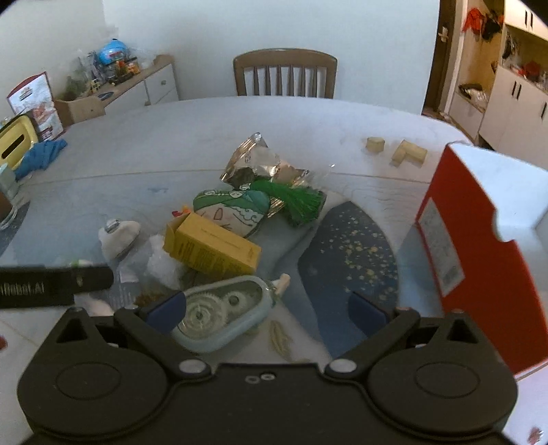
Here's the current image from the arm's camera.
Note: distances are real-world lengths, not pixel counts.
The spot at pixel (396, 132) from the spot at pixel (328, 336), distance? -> approximately 407 millimetres
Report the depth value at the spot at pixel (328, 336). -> approximately 194 millimetres
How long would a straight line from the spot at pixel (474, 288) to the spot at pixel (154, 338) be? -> approximately 219 millimetres
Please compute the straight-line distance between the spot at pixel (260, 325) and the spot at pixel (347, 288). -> approximately 85 millimetres
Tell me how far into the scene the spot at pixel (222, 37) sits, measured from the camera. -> approximately 898 millimetres
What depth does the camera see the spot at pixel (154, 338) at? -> approximately 66 millimetres
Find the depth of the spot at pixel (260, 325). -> approximately 204 millimetres
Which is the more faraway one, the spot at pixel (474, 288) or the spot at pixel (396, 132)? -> the spot at pixel (396, 132)
